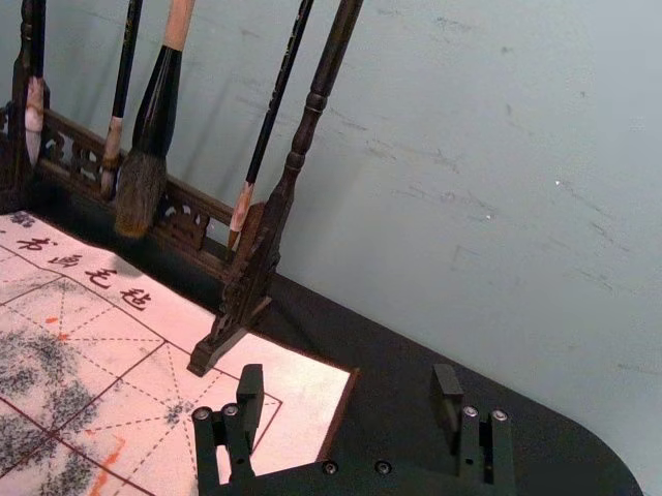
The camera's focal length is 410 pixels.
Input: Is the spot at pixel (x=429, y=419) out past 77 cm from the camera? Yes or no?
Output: no
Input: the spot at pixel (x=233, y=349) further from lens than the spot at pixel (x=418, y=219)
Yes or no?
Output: no
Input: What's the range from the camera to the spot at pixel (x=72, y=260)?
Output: around 34.4 cm
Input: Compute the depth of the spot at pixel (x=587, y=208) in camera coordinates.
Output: around 34.7 cm
